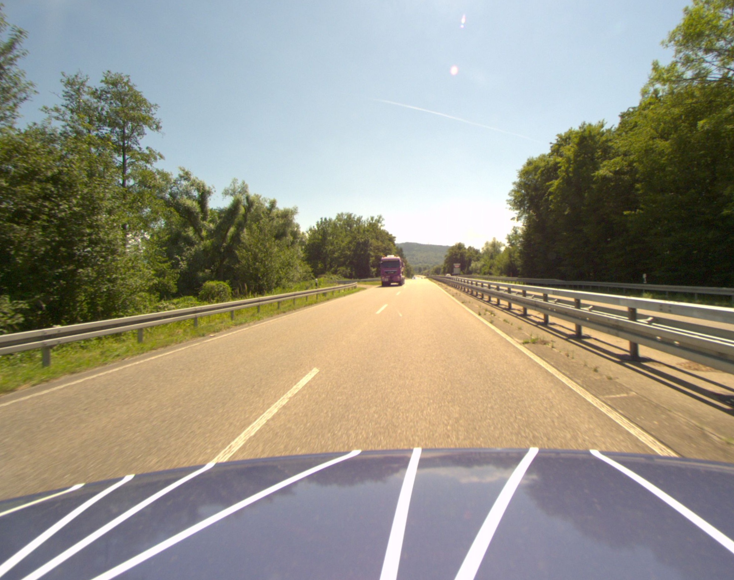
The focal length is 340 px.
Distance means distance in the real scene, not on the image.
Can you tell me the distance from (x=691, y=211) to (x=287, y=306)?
24.2 metres

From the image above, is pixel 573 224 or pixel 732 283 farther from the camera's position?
pixel 573 224

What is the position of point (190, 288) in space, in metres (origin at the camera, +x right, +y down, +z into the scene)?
(-22.35, -0.25, 48.97)

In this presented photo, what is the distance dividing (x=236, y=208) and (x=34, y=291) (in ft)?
137

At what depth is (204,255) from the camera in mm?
48096

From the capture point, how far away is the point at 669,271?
19.6 meters

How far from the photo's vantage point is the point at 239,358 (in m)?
7.78

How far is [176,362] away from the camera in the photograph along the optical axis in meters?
7.80

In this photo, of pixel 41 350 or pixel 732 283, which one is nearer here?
pixel 41 350

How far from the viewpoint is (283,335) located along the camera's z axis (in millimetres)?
10404

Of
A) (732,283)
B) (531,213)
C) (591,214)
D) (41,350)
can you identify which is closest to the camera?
(41,350)

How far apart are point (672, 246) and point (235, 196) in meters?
48.2

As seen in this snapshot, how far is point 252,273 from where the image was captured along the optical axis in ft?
93.5

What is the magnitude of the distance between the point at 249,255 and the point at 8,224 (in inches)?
711

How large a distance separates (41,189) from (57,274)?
2.17 metres

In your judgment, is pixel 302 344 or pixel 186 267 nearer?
pixel 302 344

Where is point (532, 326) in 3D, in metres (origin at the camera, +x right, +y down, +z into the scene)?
(4.86, 1.07, 9.46)

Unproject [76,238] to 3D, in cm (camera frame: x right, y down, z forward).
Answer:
(-757, -141, 1041)

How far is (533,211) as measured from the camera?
132 feet

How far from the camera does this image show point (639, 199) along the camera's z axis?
21.6 metres

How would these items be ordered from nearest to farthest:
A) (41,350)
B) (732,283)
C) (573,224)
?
(41,350)
(732,283)
(573,224)

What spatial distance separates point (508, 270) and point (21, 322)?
2640 inches

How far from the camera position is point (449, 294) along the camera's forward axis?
78.2 ft
